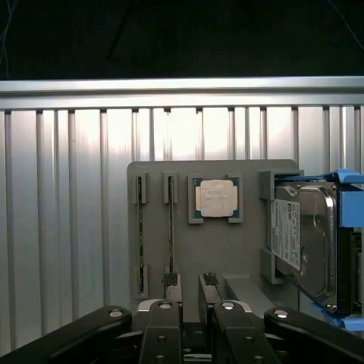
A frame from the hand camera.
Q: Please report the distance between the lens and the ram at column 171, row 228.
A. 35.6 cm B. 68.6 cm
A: A
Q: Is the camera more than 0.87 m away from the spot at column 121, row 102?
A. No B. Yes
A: A
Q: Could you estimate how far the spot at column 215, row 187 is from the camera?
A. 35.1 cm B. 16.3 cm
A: A
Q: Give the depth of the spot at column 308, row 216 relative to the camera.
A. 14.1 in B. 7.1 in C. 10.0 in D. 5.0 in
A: C
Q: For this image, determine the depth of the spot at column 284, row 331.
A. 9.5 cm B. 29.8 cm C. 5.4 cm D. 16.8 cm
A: A
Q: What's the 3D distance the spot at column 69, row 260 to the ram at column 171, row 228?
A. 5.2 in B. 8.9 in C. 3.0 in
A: A
